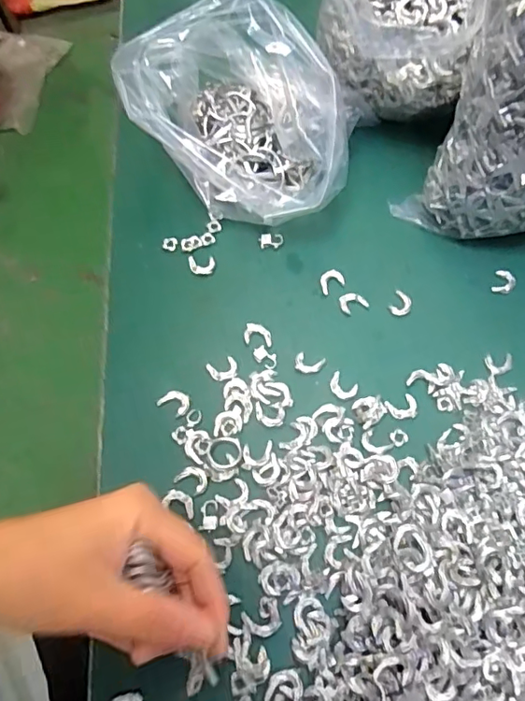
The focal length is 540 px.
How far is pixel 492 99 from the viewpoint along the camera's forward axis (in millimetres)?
296

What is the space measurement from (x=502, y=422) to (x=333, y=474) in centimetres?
11.0

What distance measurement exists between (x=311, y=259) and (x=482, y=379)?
142 millimetres

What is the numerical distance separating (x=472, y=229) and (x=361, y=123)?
0.425 feet

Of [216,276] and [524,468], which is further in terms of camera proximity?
[216,276]

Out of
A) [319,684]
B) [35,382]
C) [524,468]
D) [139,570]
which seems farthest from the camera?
[35,382]

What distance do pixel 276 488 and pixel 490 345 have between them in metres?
0.172

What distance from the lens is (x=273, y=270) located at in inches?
14.99

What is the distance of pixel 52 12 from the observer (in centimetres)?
152.8

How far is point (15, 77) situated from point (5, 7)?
0.905 feet

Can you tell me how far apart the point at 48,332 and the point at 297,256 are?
87.6cm

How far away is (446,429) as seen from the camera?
33.1 cm

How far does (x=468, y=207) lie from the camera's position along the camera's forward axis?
0.347m

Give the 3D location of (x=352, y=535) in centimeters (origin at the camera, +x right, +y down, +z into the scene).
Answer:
(5.2, 10.3, 30.8)

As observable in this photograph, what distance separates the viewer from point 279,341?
1.176 feet

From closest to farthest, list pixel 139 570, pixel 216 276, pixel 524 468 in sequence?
pixel 139 570
pixel 524 468
pixel 216 276

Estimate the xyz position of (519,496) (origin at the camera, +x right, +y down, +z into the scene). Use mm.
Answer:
(148, 83, 307)

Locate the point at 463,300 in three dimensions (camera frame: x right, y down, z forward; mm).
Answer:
(142, -36, 369)

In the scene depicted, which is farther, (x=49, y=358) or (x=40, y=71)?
(x=40, y=71)

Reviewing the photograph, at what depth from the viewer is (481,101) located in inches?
12.06

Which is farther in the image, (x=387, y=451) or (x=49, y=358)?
(x=49, y=358)

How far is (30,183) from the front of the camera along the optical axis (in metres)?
1.383

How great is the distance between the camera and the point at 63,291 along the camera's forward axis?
3.789 feet
